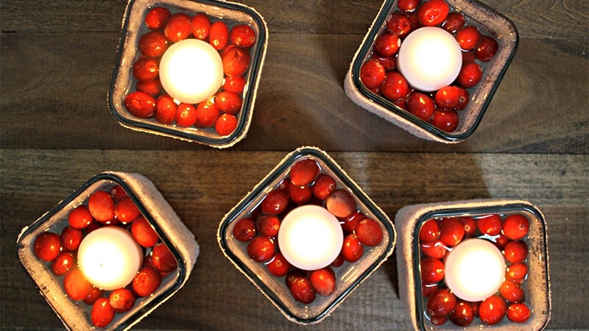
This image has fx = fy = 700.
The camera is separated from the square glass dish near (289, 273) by 43 cm.
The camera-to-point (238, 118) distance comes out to 43 cm.
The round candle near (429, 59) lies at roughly 43 cm from the camera.
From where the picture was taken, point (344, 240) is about 43 cm away.
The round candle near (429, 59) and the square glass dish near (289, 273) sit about 16 cm from each other.
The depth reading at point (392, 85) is 44 cm.
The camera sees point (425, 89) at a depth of 44 cm.
